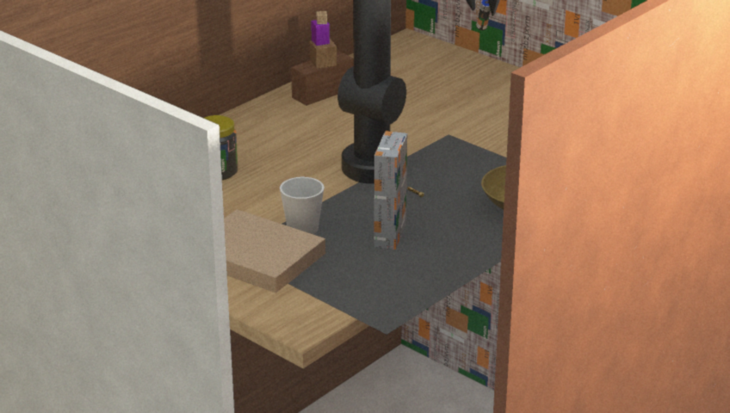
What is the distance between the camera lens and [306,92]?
2947 mm

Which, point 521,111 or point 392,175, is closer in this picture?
point 521,111

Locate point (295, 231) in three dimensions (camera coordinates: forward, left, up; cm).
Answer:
(249.1, 11.3, -4.0)

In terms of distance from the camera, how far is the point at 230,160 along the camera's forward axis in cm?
268.4

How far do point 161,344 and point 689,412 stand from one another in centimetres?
87.3

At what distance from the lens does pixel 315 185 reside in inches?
100.03

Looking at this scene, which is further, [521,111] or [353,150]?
[353,150]

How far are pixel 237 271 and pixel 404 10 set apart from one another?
41.01 inches

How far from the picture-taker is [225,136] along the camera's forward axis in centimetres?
265.8

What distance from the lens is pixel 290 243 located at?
2.459m

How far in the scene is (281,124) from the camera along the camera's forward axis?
113.85 inches

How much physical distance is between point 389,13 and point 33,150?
680mm

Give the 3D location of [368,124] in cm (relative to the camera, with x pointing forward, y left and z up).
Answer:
(265.3, -0.5, 14.3)

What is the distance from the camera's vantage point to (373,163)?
2.683 metres

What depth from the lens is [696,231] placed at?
2.246m

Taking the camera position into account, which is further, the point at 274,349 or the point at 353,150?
the point at 353,150

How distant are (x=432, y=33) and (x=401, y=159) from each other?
2.774 ft
